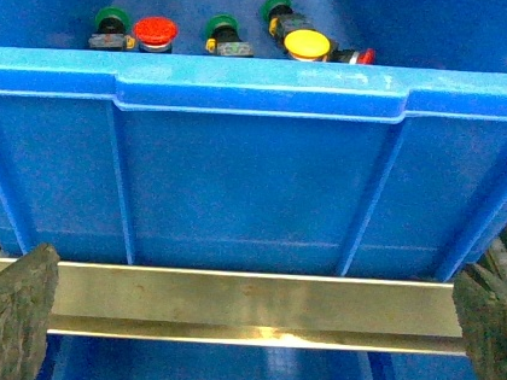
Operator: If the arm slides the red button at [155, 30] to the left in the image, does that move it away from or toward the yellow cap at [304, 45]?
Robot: away from
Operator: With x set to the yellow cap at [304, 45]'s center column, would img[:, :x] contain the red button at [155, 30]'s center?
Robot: yes
